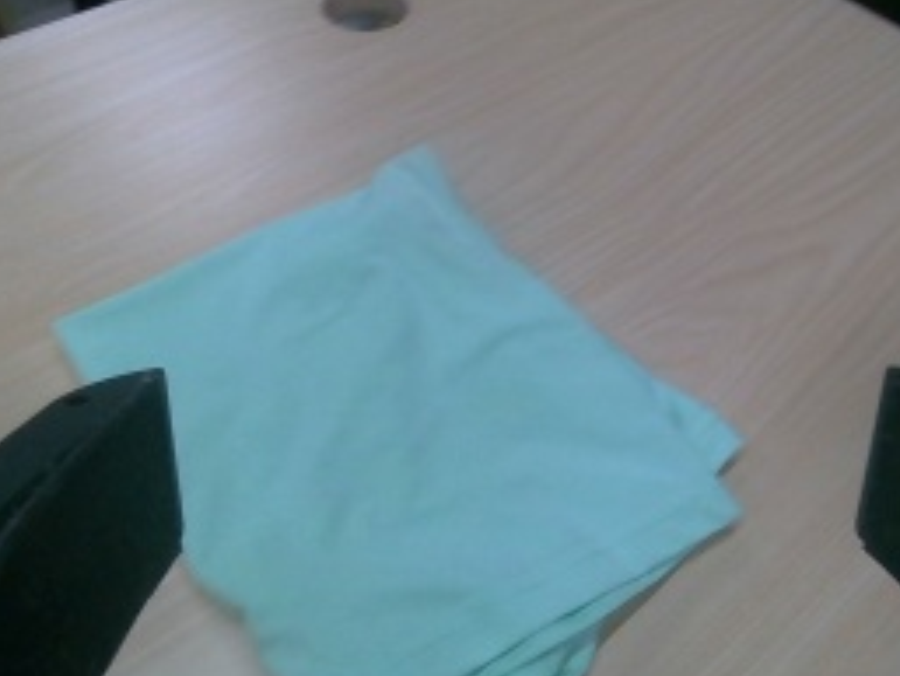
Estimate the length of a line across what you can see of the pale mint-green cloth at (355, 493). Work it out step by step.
Physical size ≈ 16.4 cm
Edges: (204, 581), (611, 346)
Apparent size = √((611 − 204)² + (581 − 346)²) = 470 px
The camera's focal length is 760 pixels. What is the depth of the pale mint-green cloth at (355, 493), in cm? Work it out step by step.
Distance from the camera = focal length × physical size / apparent size = 760 × 16.4 / 470 = 26.5 cm
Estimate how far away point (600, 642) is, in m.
0.241
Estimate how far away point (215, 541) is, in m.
0.247
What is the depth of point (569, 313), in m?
0.291
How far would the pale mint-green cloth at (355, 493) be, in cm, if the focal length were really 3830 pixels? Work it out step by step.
Distance from the camera = focal length × physical size / apparent size = 3830 × 16.4 / 470 = 133.6 cm
